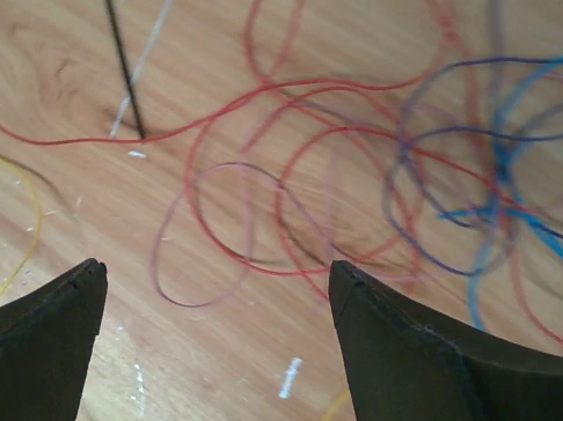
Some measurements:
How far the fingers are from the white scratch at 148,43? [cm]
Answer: 16.5 centimetres
